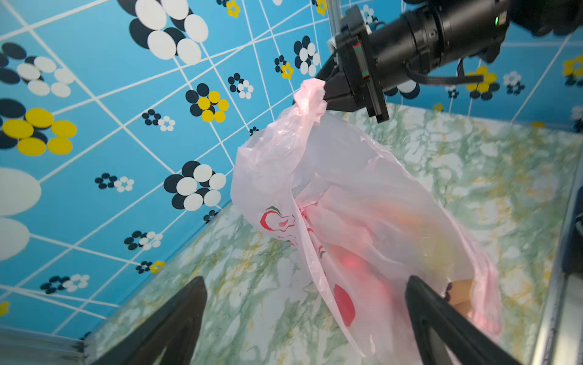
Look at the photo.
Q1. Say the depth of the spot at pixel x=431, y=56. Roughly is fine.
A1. Approximately 0.19 m.

